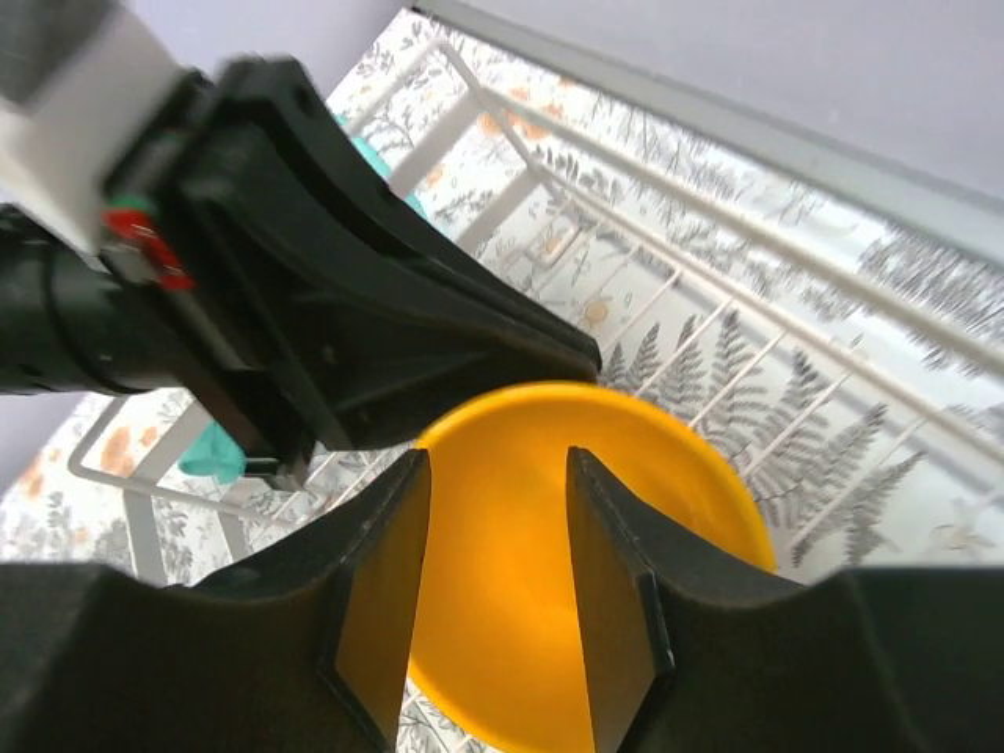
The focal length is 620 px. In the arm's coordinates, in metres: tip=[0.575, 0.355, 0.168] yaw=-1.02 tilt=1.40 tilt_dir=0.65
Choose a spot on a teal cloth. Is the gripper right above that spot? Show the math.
Teal cloth: at (212, 455)
Spot straight below the gripper: (672, 570)
Offset right in the picture ≈ -0.283 m
Offset up in the picture ≈ 0.097 m
Picture right, in the arm's axes = (cos(yaw), sin(yaw)) = (cos(-1.02), sin(-1.02)) = (0.523, -0.852)
Picture up, in the arm's axes = (-sin(yaw), cos(yaw)) = (0.852, 0.523)
Move = offset right × picture right + offset up × picture up = -0.283 × (0.523, -0.852) + 0.097 × (0.852, 0.523) = (-0.065, 0.292) m
Goal = tip + move = (0.575, 0.355) + (-0.065, 0.292) = (0.510, 0.647) m
Length of the move = √((-0.065)² + 0.292²) = 0.299 m
Lined up (within 0.02 m)? 0.299 ≥ 0.02, so no
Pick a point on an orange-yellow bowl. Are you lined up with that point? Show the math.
Orange-yellow bowl: at (691, 502)
Spot straight below the gripper: (672, 570)
Offset right in the picture ≈ 0.031 m
Offset up in the picture ≈ 0.001 m
Picture right, in the arm's axes = (cos(yaw), sin(yaw)) = (cos(-1.02), sin(-1.02)) = (0.523, -0.852)
Picture up, in the arm's axes = (-sin(yaw), cos(yaw)) = (0.852, 0.523)
Move = offset right × picture right + offset up × picture up = 0.031 × (0.523, -0.852) + 0.001 × (0.852, 0.523) = (0.017, -0.026) m
Goal = tip + move = (0.575, 0.355) + (0.017, -0.026) = (0.592, 0.329) m
Length of the move = √(0.017² + (-0.026)²) = 0.031 m
Lined up (within 0.02 m)? 0.031 ≥ 0.02, so no
